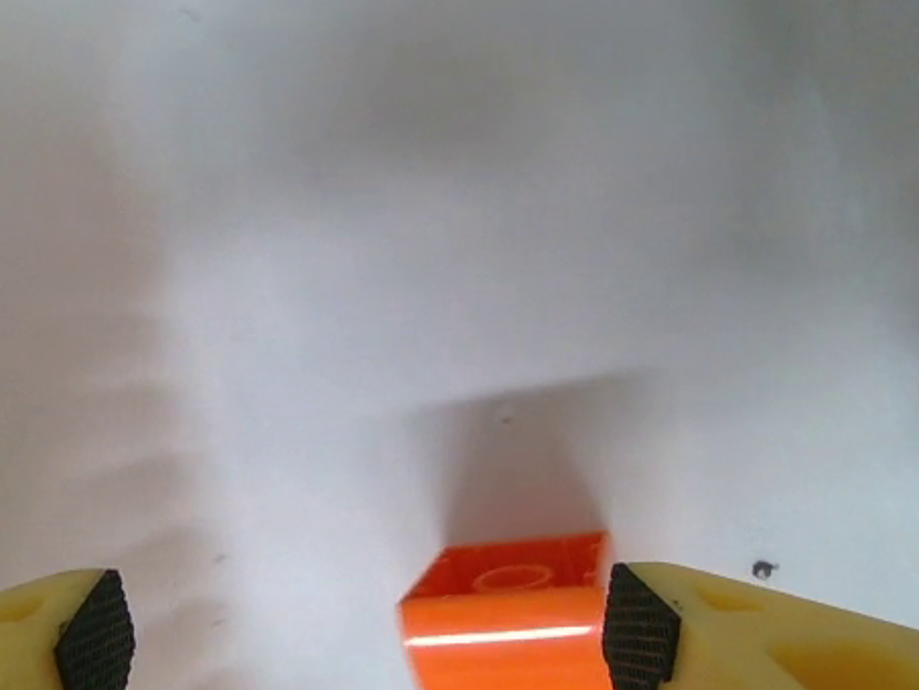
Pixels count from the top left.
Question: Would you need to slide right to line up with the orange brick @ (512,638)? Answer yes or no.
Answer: Yes.

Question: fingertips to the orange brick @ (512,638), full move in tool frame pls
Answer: 2.2 cm to the right / 2.2 cm down / 1.5 cm forward.

